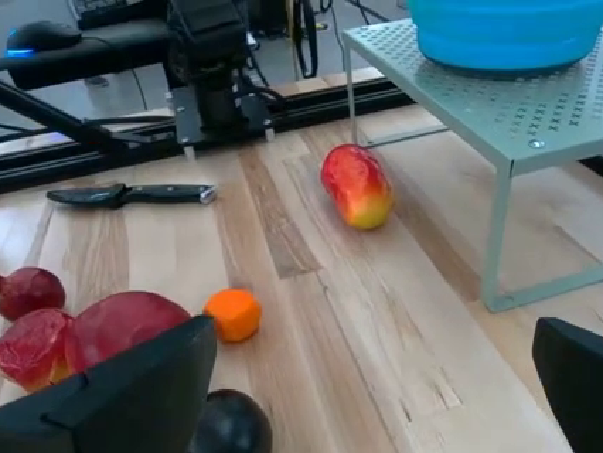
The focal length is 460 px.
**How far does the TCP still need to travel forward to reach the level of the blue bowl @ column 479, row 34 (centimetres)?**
26.1 centimetres forward.

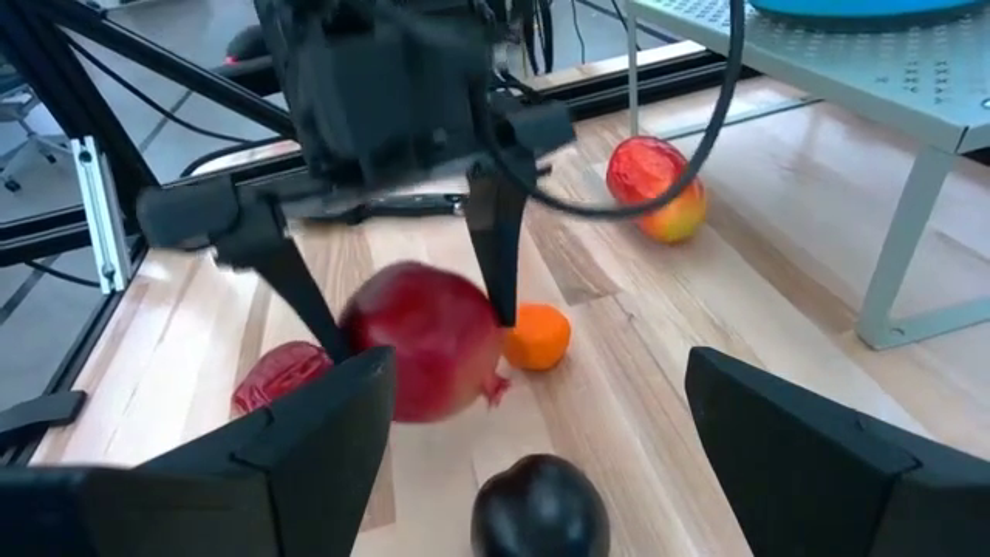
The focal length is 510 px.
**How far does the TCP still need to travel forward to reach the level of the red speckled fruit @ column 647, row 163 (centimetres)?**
29.2 centimetres forward.

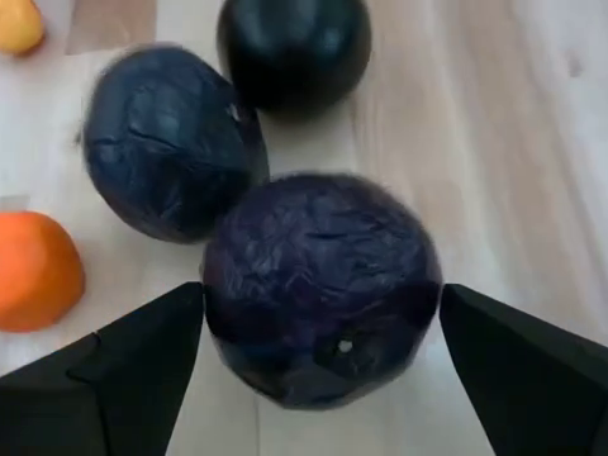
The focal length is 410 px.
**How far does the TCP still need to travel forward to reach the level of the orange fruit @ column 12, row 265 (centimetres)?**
2.3 centimetres forward.

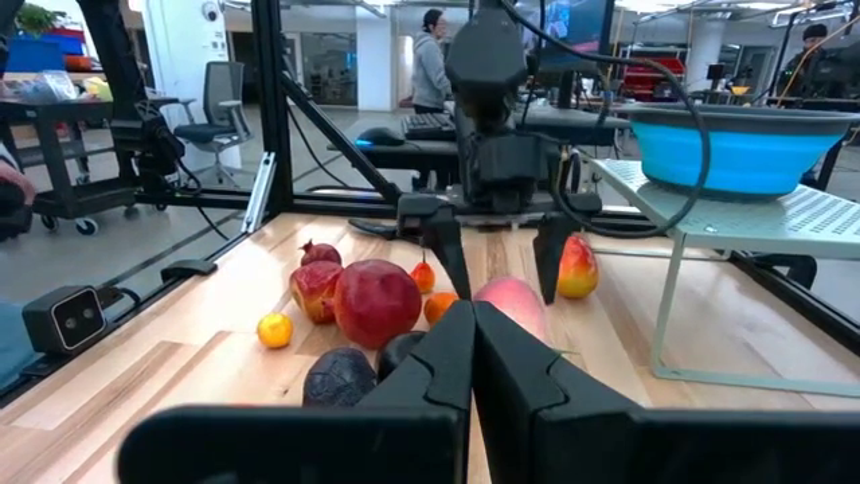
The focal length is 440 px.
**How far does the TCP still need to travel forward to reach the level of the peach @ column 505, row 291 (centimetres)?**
23.6 centimetres forward.

